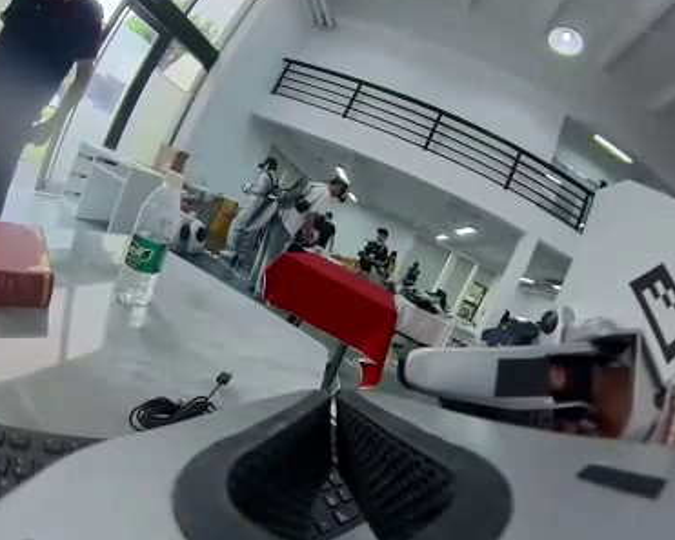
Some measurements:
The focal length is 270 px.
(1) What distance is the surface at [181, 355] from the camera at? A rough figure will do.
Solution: 1 foot
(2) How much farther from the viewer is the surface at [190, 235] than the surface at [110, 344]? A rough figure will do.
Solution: 8 feet
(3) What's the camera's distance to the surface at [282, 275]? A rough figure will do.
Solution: 5 feet
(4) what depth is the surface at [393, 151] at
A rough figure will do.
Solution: 13 feet
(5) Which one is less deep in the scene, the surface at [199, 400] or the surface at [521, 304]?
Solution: the surface at [199, 400]
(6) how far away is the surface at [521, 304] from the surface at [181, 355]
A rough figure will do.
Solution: 22 feet
